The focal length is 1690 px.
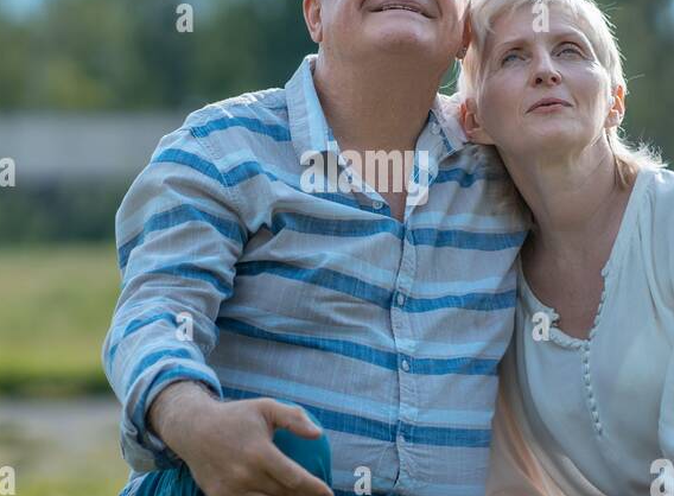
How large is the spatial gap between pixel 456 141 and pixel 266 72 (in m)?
36.8

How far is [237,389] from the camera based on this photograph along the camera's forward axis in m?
2.91

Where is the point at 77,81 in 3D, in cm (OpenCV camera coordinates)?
(-745, -479, 4861)

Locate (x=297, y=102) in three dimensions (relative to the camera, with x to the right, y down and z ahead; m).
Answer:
(-0.07, -0.27, 3.14)

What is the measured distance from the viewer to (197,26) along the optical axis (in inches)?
1737

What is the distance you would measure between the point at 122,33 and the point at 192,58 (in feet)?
7.41

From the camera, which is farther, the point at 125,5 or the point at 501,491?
the point at 125,5

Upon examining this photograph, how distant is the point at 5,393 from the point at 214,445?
10.8 metres

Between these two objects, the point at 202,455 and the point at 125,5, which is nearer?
the point at 202,455

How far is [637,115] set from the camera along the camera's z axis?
1214 inches

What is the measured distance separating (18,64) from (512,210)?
45.6 metres

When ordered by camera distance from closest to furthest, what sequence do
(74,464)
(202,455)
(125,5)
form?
(202,455) < (74,464) < (125,5)

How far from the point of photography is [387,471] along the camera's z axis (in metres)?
2.90

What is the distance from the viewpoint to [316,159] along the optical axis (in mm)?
3050

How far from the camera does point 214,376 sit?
2.63 metres

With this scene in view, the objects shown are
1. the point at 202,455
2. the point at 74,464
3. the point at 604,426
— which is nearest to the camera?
the point at 202,455

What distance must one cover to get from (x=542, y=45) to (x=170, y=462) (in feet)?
3.28

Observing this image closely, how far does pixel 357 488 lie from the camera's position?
2893mm

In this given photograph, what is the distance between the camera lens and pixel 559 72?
118 inches

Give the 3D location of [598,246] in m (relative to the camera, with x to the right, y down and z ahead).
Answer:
(0.48, 0.00, 3.08)

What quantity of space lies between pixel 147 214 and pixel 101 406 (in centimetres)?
962

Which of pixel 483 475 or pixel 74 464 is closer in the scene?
pixel 483 475

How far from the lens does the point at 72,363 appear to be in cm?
1372
